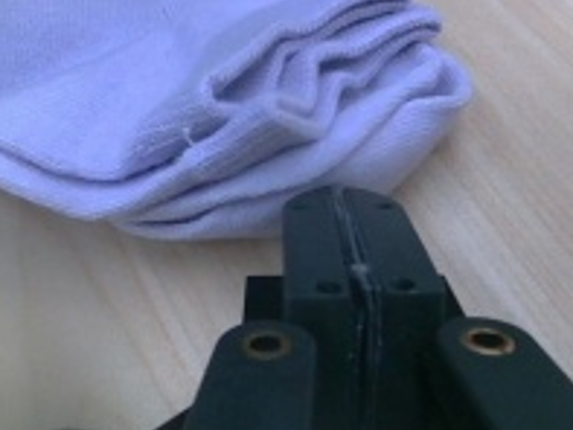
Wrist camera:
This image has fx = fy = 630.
<question>Checking: how far is the surface at (x=463, y=199) from my camera right now?</question>
<answer>Somewhere near 12.3 centimetres.</answer>
<question>From this vantage point, how far off is the surface at (x=170, y=312)?</question>
<answer>It's 11.2 centimetres away.</answer>
<question>I'd like the distance from the camera to the surface at (x=452, y=175).</question>
<answer>Approximately 12.6 centimetres.</answer>
<question>Depth to the surface at (x=114, y=123), please.</question>
<answer>It's roughly 11.0 centimetres from the lens.</answer>
<question>Can you estimate how far the surface at (x=170, y=312) is from the surface at (x=527, y=280)?</question>
<answer>~6.4 centimetres</answer>
